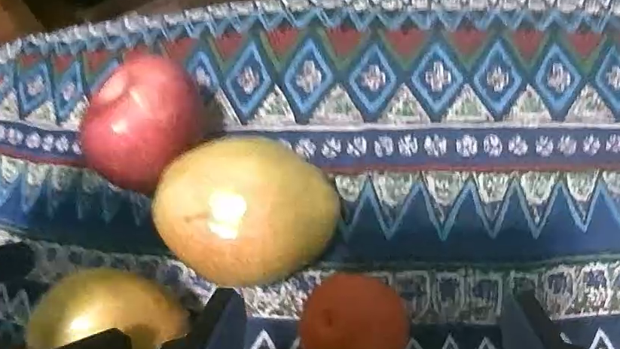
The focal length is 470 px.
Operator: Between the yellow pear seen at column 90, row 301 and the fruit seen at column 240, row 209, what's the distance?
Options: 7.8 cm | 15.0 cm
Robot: 7.8 cm
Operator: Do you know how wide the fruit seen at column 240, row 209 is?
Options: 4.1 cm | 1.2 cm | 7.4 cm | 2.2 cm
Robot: 7.4 cm
